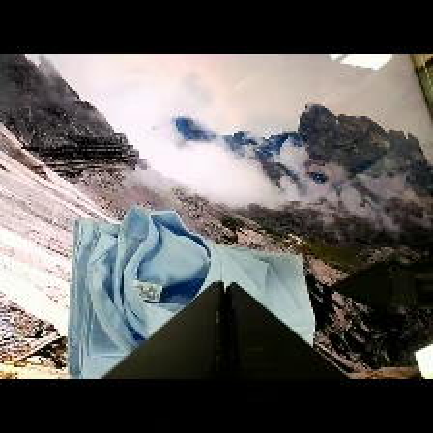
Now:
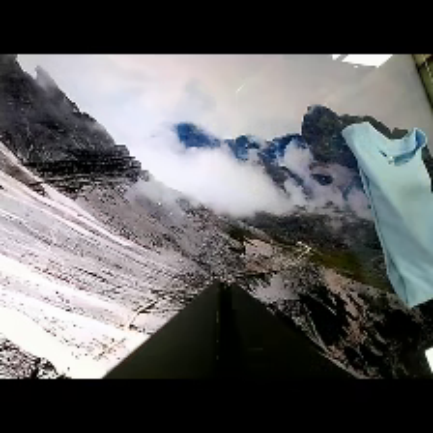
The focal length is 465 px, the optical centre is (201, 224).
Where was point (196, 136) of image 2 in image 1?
[193, 130]
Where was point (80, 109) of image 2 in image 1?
[81, 97]
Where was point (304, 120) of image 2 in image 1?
[301, 119]
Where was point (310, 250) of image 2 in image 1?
[300, 242]
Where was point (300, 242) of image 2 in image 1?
[291, 234]
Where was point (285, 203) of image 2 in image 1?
[279, 198]
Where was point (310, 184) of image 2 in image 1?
[304, 181]
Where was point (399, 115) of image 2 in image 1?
[395, 117]
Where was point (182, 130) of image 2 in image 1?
[180, 124]
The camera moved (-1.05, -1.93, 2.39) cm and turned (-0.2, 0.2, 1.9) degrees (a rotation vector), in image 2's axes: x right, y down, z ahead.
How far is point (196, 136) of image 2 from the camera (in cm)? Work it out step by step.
Match in image 1: (193, 130)
Lens distortion: small
Without the rotation = (193, 130) rotated by (0.2, -0.2, -1.9) degrees = (188, 129)
Disparity in x = 188 - 196 = -8 px, too small to triangulate
Depth by eye ~ 74.7 cm
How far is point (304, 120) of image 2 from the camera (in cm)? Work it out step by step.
Match in image 1: (301, 119)
Lens distortion: small
Without the rotation = (301, 119) rotated by (0.2, -0.2, -1.9) degrees = (296, 114)
Disparity in x = 296 - 304 = -8 px, too small to triangulate
Depth by eye ~ 92.2 cm
